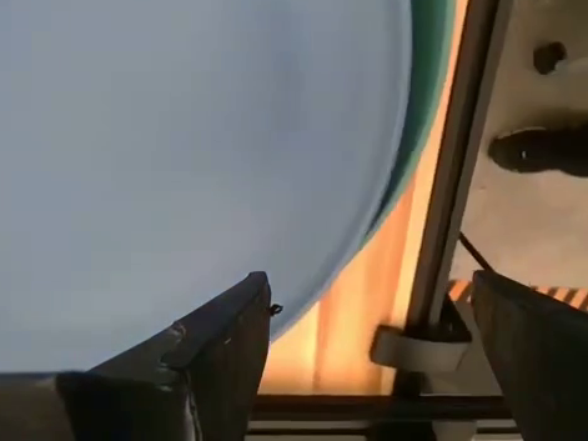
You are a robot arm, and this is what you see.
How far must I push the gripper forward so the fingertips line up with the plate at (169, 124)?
Around 9.0 cm

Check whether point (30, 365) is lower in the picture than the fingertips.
Yes

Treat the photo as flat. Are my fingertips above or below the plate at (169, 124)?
Below

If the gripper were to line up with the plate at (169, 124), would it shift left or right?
Left

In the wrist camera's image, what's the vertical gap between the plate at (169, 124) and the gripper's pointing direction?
Up by 3.4 cm

